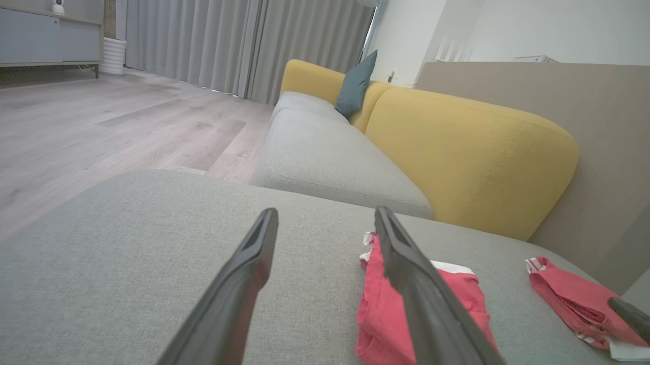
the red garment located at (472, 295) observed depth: 10.3 in
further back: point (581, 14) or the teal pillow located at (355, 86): the teal pillow located at (355, 86)
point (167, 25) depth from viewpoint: 118.5 in
